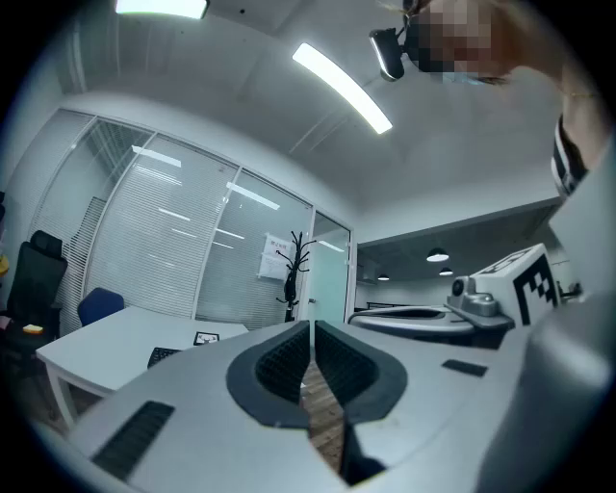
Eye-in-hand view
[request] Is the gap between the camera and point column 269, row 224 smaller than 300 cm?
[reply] Yes.
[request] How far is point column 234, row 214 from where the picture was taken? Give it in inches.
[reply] Point column 234, row 214 sits about 53.7 in away.
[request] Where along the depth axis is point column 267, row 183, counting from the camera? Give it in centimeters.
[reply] It's about 164.1 cm away.
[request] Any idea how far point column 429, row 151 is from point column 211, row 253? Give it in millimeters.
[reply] My estimate is 3352 mm.
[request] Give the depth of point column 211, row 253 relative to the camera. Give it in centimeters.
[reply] I'd estimate 117.7 cm.
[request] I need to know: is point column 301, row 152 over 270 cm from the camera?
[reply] No.
